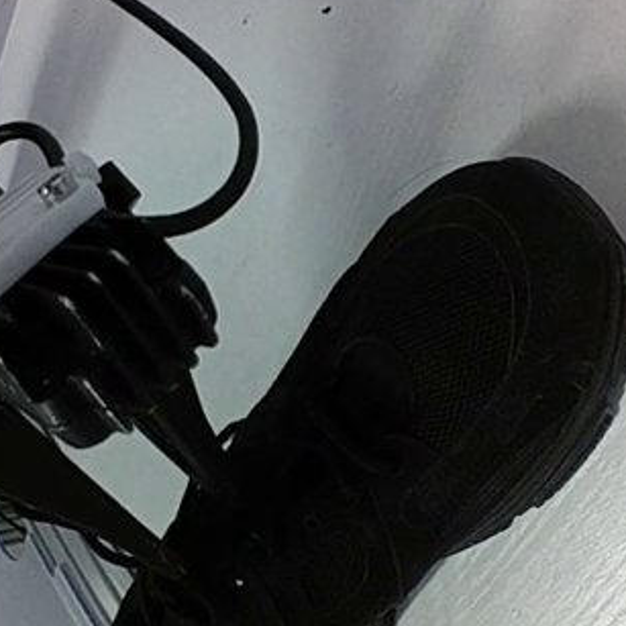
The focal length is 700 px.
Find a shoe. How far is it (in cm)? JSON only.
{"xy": [455, 378], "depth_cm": 18.6}
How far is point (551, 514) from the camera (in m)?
0.236
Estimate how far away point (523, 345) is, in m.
0.177
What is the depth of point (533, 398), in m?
0.182
